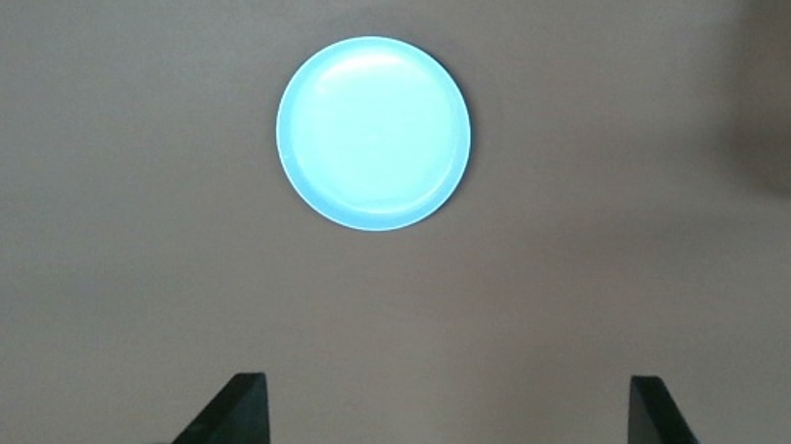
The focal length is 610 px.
Looking at the blue plate, how wide is it? Answer: About 18.6 centimetres, judging by the image.
Depth to the blue plate, please. Answer: Estimated at 59.6 centimetres.
